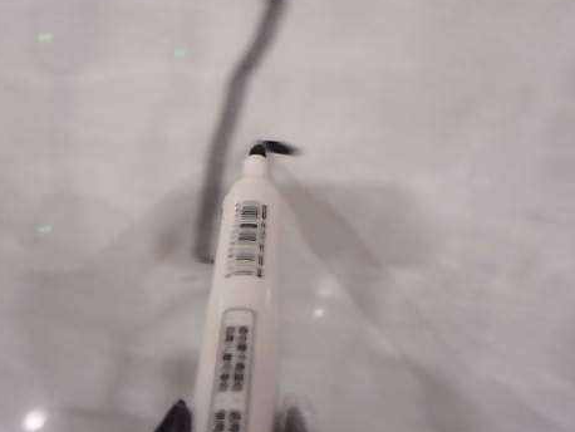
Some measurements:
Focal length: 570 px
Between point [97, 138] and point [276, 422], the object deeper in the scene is point [97, 138].
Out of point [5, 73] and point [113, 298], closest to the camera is point [5, 73].
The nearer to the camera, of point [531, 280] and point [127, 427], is point [531, 280].
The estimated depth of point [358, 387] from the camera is 0.19 m.
